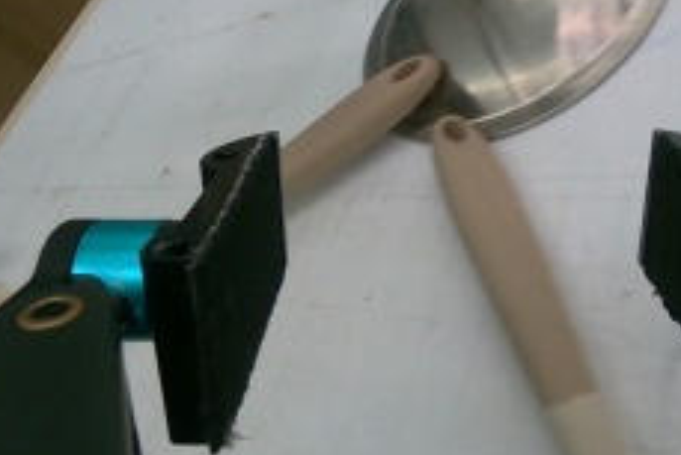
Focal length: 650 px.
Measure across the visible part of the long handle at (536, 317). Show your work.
Real span ≈ 1.6 cm
Opposite edges: (510, 329), (561, 306)
Span in pixels = √((561 − 510)² + (329 − 306)²) = 56 px
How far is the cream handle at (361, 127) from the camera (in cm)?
26.8
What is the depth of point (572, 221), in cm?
20.9
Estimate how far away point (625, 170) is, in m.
0.208
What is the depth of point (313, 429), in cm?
22.0
